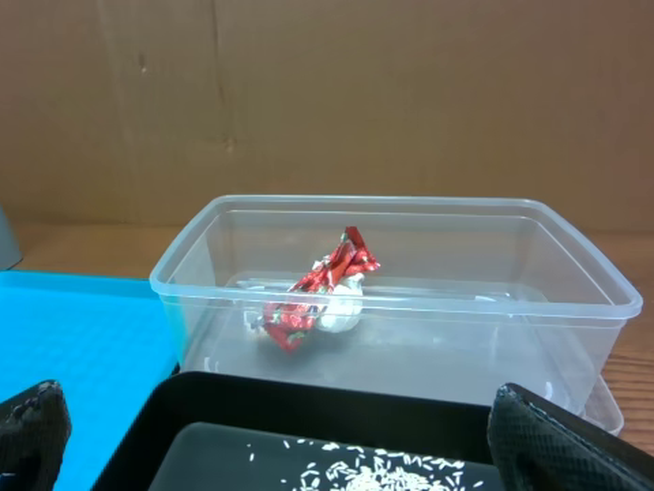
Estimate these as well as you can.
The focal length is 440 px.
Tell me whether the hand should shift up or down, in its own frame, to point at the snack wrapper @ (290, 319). In the gripper's frame, pointing straight at the snack wrapper @ (290, 319) requires the gripper to move down.
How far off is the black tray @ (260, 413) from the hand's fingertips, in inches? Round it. Measured from the fingertips, the black tray @ (260, 413) is 9 in away.
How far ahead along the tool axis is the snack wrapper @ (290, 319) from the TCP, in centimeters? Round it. Moving straight along its axis, the tool tip reaches the level of the snack wrapper @ (290, 319) after 18 cm.
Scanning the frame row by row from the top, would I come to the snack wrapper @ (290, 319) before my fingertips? Yes.
